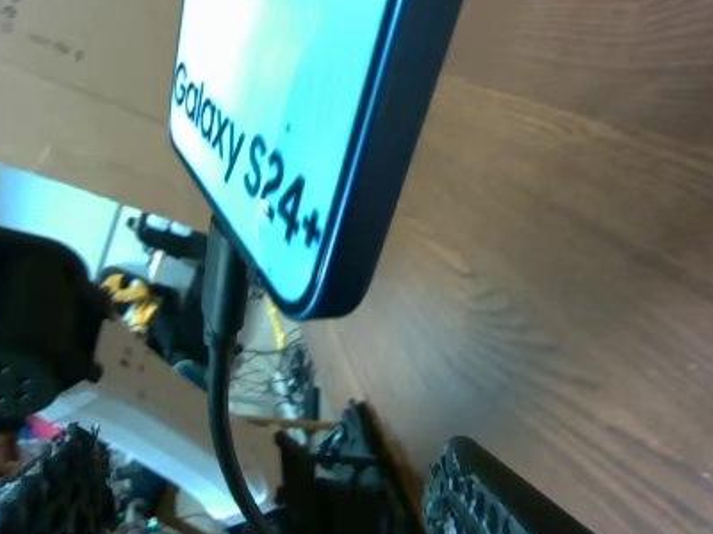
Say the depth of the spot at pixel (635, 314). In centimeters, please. approximately 40.3 cm
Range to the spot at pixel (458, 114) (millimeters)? approximately 679 mm
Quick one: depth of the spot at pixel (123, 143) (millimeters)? approximately 851 mm
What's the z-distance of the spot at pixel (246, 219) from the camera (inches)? approximately 3.3 in
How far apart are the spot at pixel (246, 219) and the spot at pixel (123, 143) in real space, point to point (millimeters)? approximately 860 mm
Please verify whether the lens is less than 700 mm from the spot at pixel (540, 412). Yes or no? yes
